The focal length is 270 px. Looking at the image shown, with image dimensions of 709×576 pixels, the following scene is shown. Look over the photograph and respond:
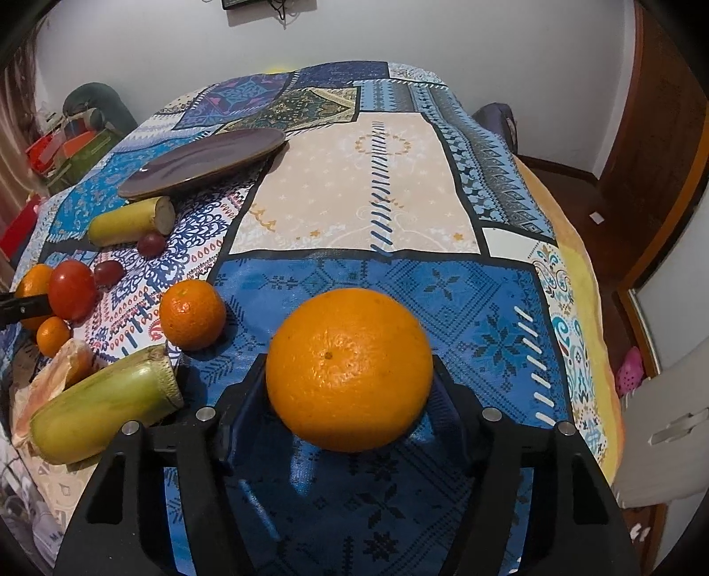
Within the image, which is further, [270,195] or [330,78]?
[330,78]

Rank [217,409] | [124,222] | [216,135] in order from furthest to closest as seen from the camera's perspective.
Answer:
1. [216,135]
2. [124,222]
3. [217,409]

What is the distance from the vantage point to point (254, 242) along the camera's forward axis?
17.2cm

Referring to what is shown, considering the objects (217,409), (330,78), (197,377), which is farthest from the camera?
(330,78)

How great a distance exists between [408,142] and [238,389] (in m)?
0.259

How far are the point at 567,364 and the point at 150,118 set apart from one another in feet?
2.468

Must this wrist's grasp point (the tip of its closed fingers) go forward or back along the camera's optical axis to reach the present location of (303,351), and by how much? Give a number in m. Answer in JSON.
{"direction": "back", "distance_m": 0.039}

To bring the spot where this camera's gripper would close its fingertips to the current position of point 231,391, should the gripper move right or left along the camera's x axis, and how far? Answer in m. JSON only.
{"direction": "left", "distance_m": 0.041}

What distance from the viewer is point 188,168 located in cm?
25.7

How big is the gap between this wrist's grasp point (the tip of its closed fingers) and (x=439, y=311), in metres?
0.054

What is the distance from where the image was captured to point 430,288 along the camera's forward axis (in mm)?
143

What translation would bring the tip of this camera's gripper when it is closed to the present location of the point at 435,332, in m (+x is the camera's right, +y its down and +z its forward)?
(0.043, -0.018, 0.000)

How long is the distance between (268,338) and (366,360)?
6.8 centimetres

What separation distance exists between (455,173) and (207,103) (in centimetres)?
52.0

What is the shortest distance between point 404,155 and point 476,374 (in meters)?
0.197

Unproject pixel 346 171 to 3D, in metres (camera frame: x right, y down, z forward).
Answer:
(0.000, -0.101, 0.212)

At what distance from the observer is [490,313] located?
132 millimetres

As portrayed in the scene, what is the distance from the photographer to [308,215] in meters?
0.183

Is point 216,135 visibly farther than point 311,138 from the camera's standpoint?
Yes

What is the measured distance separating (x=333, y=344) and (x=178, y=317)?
0.266 feet

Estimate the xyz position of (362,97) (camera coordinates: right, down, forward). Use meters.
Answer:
(0.026, -0.319, 0.362)

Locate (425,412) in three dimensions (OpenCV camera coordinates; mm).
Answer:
(34, 52, 108)

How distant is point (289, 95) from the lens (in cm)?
37.0

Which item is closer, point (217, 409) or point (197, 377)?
point (217, 409)

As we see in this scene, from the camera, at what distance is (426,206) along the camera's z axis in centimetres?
18.3

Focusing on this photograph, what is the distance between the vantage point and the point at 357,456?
10.1 centimetres

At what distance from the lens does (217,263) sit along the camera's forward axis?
0.535ft
